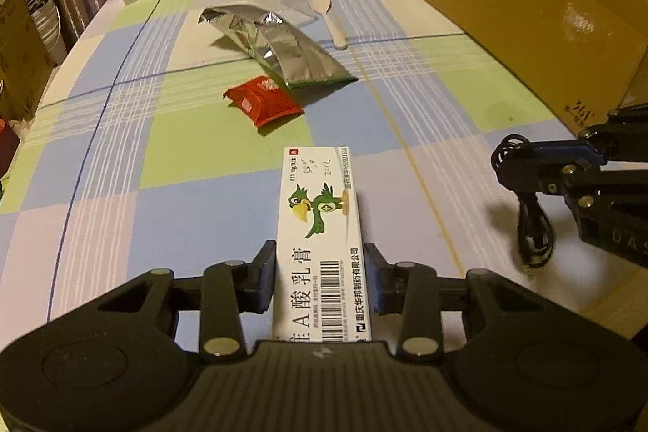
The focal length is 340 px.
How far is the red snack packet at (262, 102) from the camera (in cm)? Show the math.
Actual size ≈ 3.7 cm
Endpoints: (249, 117), (278, 86)
Size in pixels = √((278 − 249)² + (117 − 86)²) = 42 px
Distance from the camera = focal length × actual size ÷ size in pixels = 340 × 3.7 ÷ 42 = 30.0 cm
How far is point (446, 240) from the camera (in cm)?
20.9
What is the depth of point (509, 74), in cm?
33.3
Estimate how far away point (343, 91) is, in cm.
31.3
